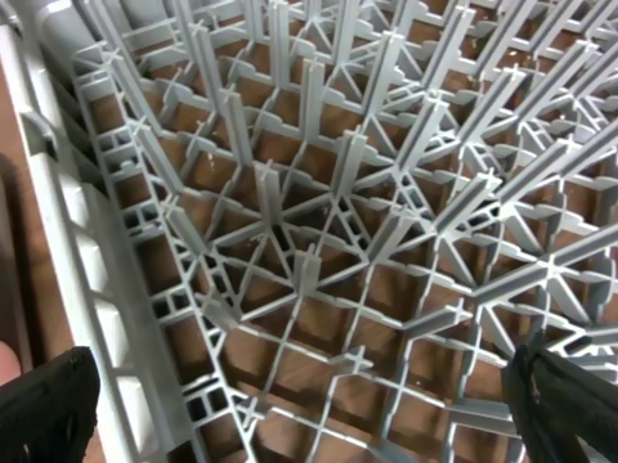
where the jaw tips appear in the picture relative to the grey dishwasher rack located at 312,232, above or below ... below
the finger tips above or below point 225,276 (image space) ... below
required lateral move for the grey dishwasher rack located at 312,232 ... right
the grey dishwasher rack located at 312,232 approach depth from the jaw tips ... 18 cm
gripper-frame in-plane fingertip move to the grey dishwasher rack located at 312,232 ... right: 1 cm, down: 5 cm
